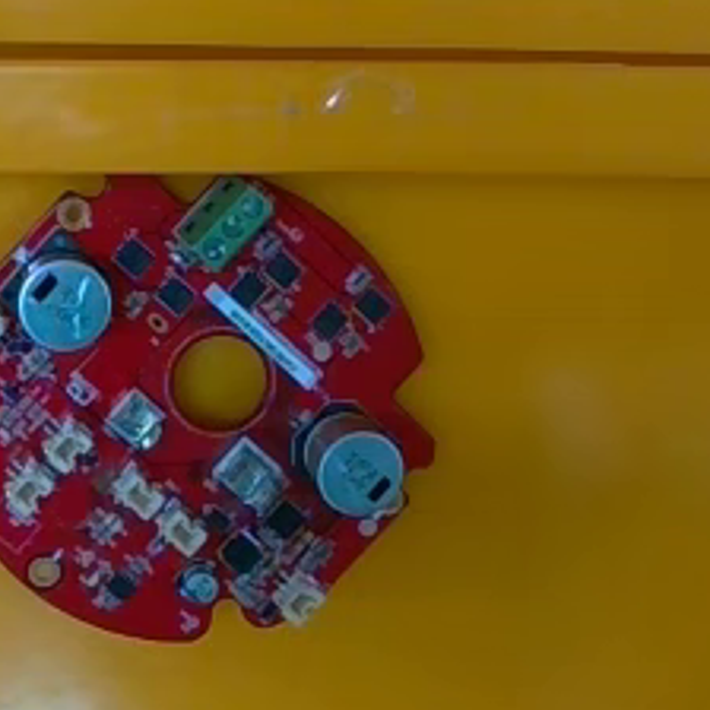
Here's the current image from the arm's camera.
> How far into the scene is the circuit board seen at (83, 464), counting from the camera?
23.8 centimetres.
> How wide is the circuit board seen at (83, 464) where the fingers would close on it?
9.1 centimetres.
